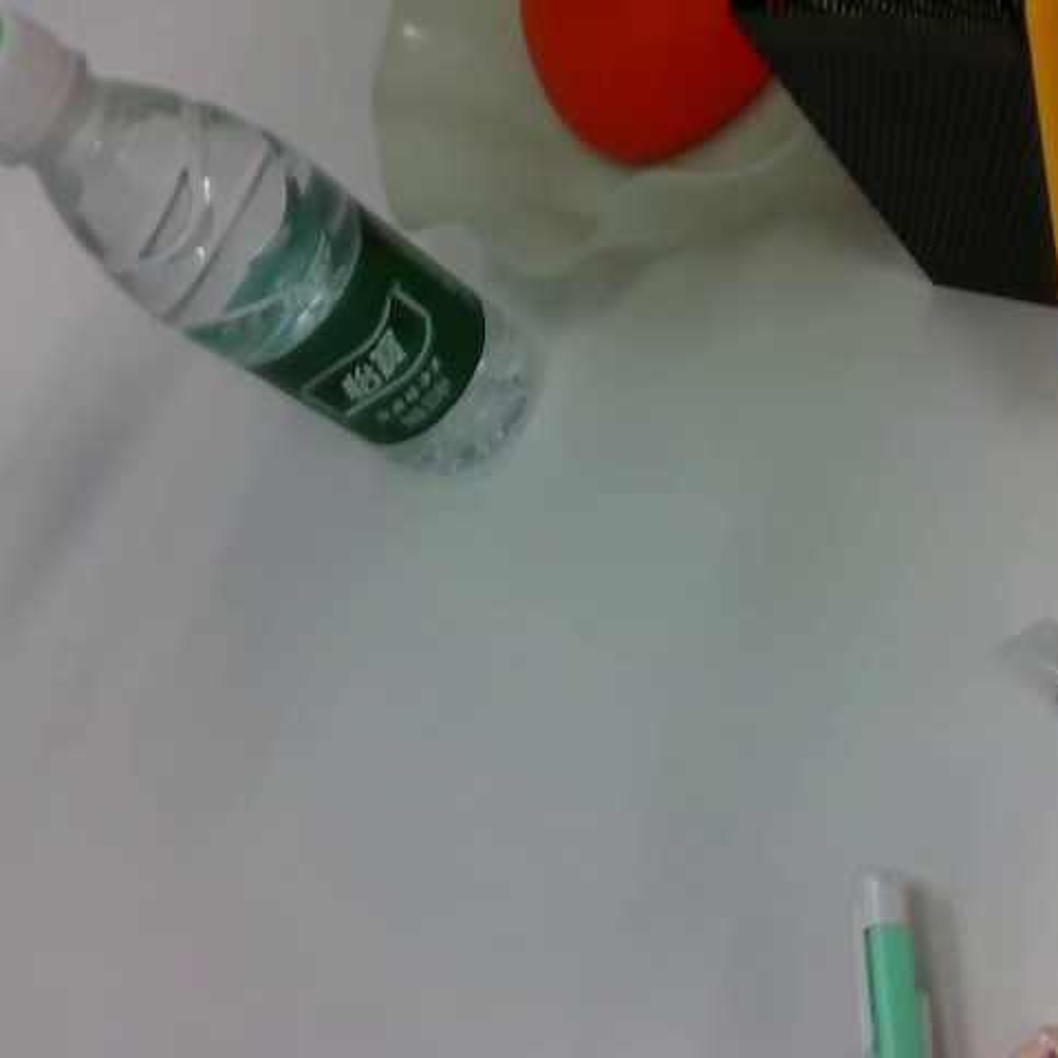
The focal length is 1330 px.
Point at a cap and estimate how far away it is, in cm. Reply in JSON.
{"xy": [18, 71], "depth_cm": 30.6}
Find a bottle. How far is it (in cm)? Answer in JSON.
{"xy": [214, 225], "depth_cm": 34.2}
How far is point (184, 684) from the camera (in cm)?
46.9
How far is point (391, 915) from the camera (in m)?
0.378
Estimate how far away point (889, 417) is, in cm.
35.2
